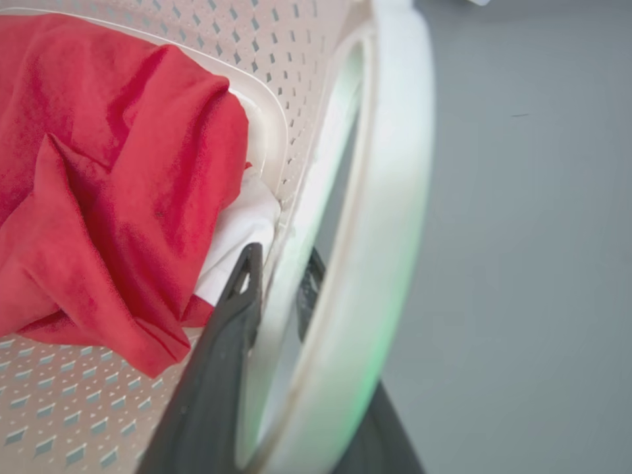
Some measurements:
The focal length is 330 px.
A string stretched from the spot at pixel (22, 332) to the spot at pixel (577, 372) would measure 46 centimetres.
Measured from the camera, the farther of the spot at pixel (561, 316) and the spot at pixel (274, 94) is the spot at pixel (561, 316).
The spot at pixel (548, 272) sits 34 centimetres from the camera.
Looking at the spot at pixel (577, 372) and the spot at pixel (22, 332), the one further back is the spot at pixel (577, 372).
The spot at pixel (496, 384) has a depth from the camera of 33 centimetres.
